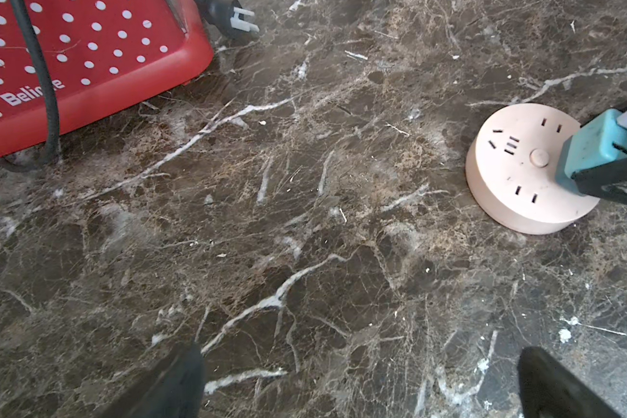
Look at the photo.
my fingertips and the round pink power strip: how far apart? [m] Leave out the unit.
0.221

